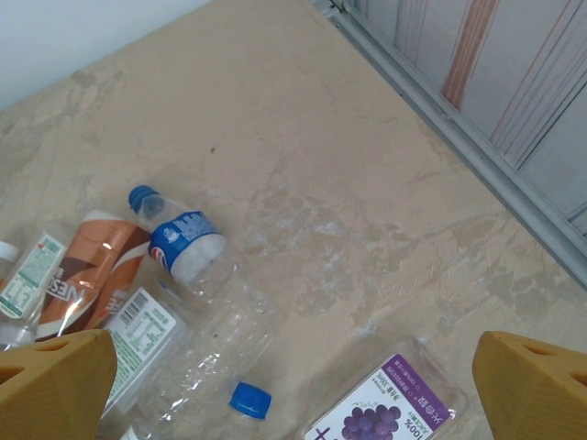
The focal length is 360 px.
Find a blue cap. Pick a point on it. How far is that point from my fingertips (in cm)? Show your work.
Where the fingertips would meet: at (294, 348), depth ≈ 9.4 cm
Blue cap: at (249, 401), depth ≈ 27.4 cm
Ahead = object depth - fingertip depth = 27.4 - 9.4 = 18.0 cm
Right of the fingertips ≈ -3.2 cm
Down from the fingertips ≈ 10.6 cm
Total distance = √(ahead² + right² + down²) = √(18.0² + (-3.2)² + 10.6²) = 21.1 cm
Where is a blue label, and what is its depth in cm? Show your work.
Location: (176, 234)
Edge pixels: (153, 257), (205, 217)
Size in the image = √((205 - 153)² + (257 - 217)²) = 66 px
Actual size ≈ 6.1 cm
Depth = focal length · actual size / size in the image = 360 · 6.1 / 66 = 33.3 cm
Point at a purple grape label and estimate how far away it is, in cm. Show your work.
Location: (398, 370)
Edge pixels: (407, 399), (426, 383)
Size in the image = √((426 - 407)² + (399 - 383)²) = 25 px
Actual size ≈ 1.8 cm
Depth = focal length · actual size / size in the image = 360 · 1.8 / 25 = 25.9 cm
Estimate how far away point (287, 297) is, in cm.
34.2
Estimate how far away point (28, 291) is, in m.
0.318
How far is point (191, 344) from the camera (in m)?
0.280
